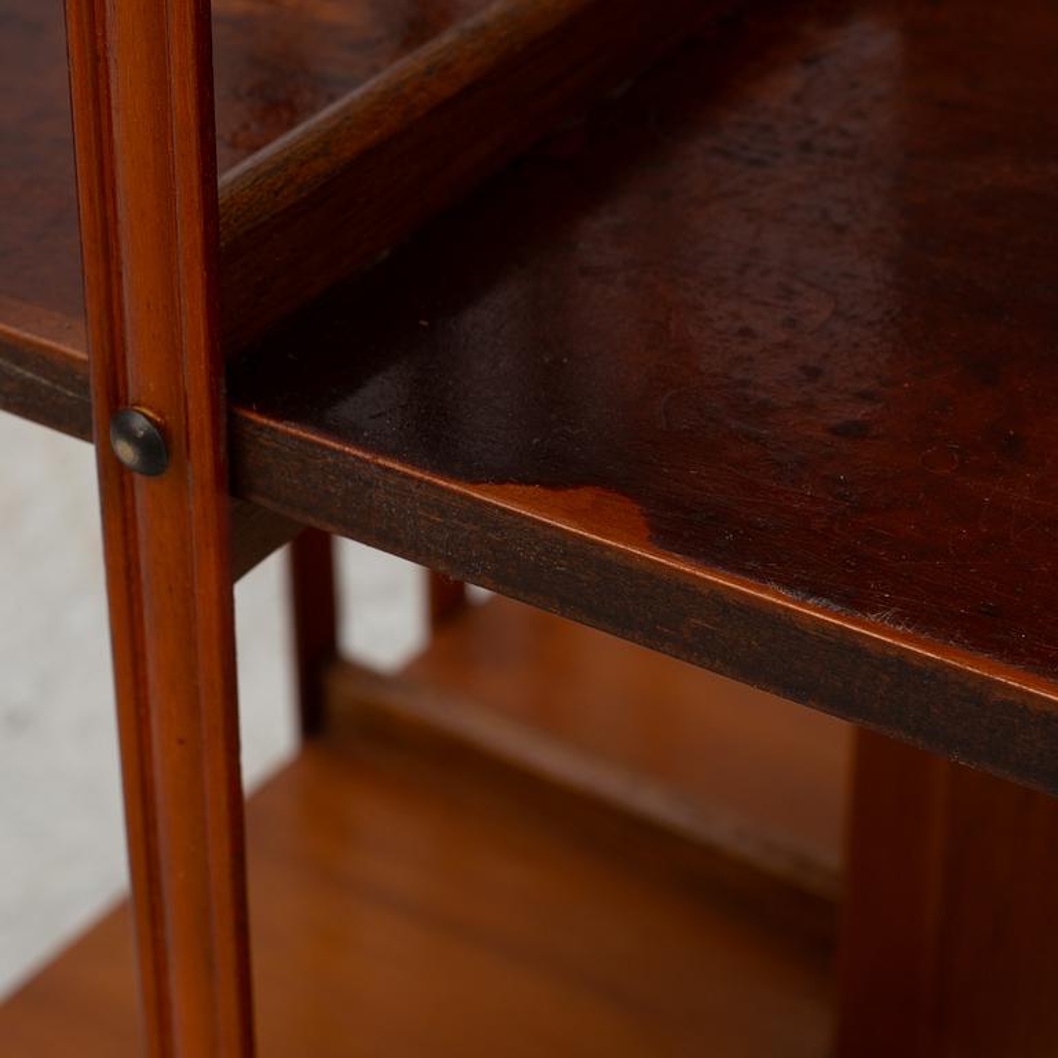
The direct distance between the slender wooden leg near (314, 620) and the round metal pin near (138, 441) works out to 13.8 inches.
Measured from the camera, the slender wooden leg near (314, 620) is 31.4 inches away.
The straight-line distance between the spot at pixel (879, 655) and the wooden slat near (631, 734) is 14.6 inches.
